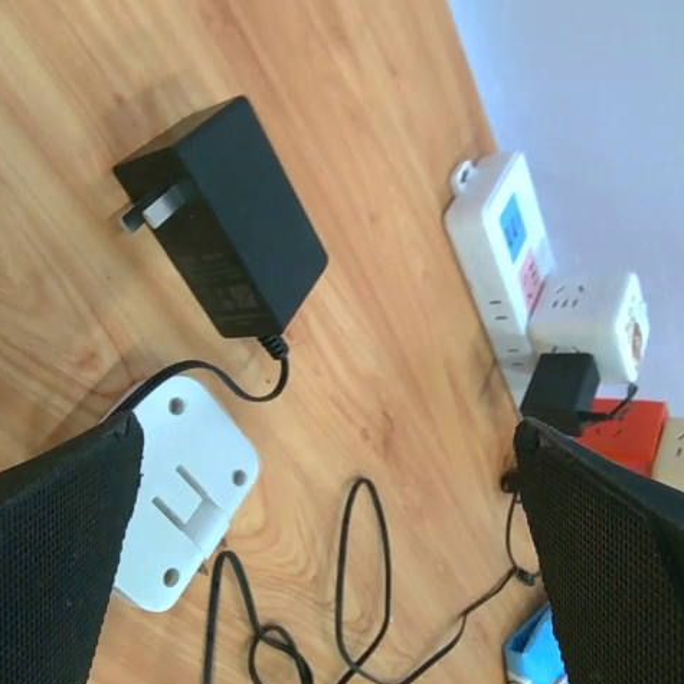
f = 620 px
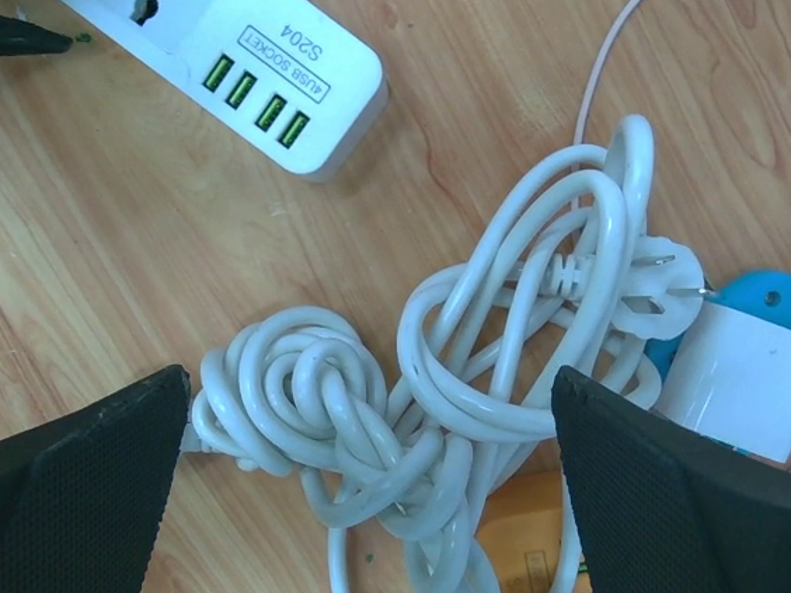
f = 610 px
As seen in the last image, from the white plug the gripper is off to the left.
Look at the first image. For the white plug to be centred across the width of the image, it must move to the right.
